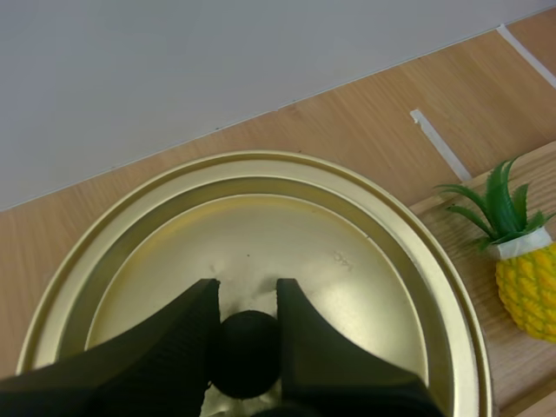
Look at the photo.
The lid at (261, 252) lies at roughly 14.3 cm from the camera.
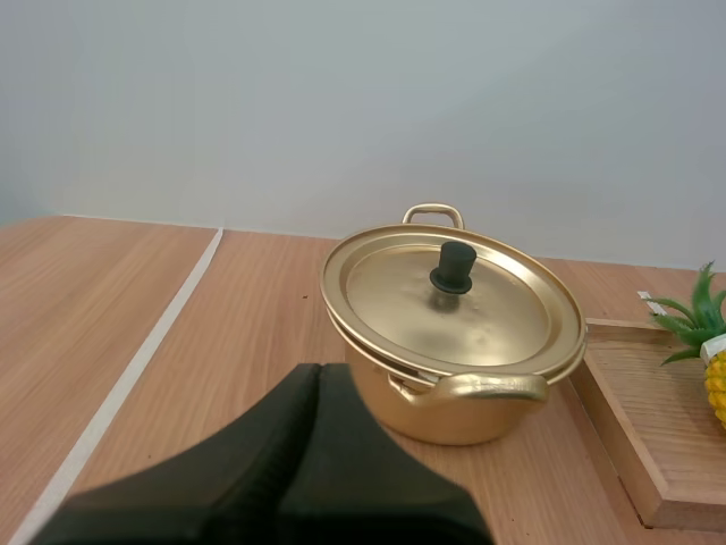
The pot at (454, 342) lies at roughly 24.6 cm from the camera.
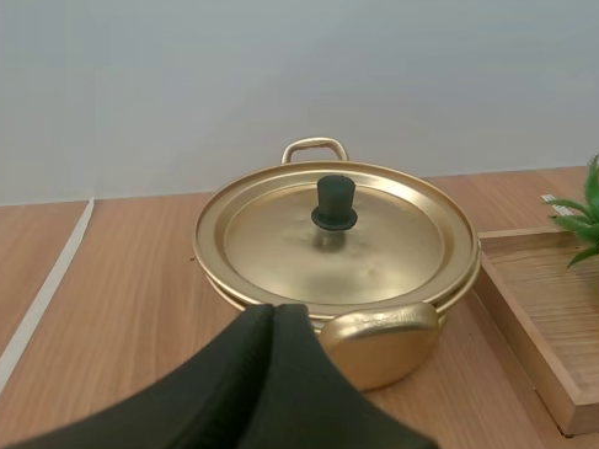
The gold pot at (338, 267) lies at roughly 26.0 cm from the camera.
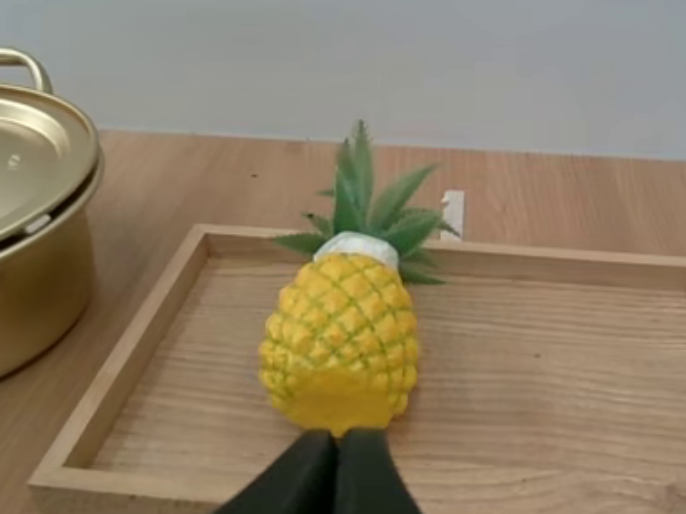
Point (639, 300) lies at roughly 32.3 cm from the camera.
